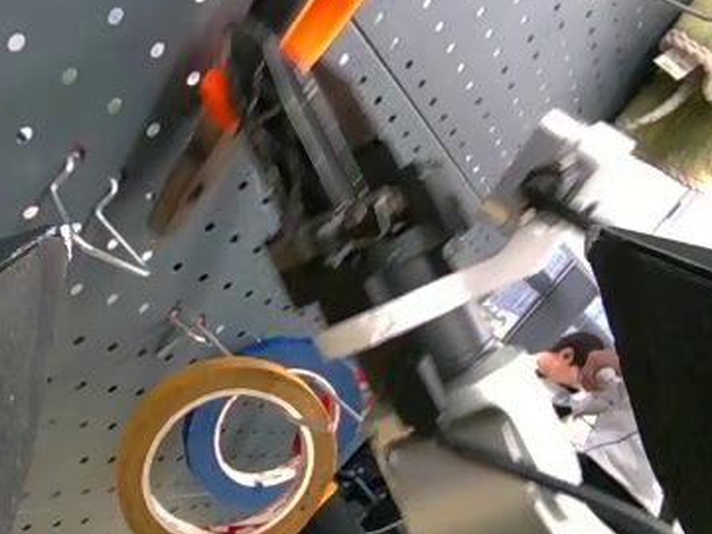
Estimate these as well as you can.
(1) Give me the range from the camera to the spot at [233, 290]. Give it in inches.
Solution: 16.7 inches
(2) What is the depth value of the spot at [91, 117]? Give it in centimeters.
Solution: 26.5 centimeters
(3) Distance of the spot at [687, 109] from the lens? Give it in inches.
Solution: 31.0 inches
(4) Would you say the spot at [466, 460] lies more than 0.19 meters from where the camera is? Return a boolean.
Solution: true
